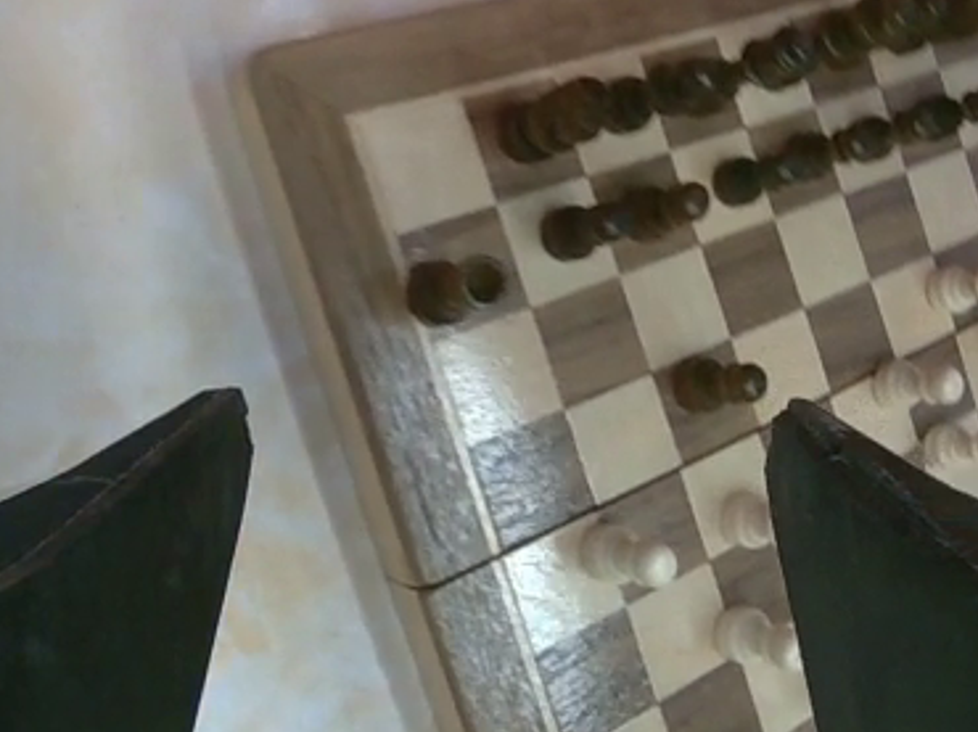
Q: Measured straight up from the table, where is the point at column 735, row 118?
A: Its height is 25 mm.
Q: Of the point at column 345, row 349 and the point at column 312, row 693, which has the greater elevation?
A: It's the point at column 345, row 349.
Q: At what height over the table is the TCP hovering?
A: The drop is 141 mm.
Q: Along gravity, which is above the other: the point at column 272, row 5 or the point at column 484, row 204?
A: The point at column 484, row 204 is higher.
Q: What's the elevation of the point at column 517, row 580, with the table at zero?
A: It's 26 mm up.
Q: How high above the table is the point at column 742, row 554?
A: Its height is 26 mm.
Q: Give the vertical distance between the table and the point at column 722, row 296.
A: Its height is 25 mm.
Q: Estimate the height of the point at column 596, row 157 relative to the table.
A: It's 25 mm up.
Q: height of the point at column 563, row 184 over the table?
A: Its height is 25 mm.
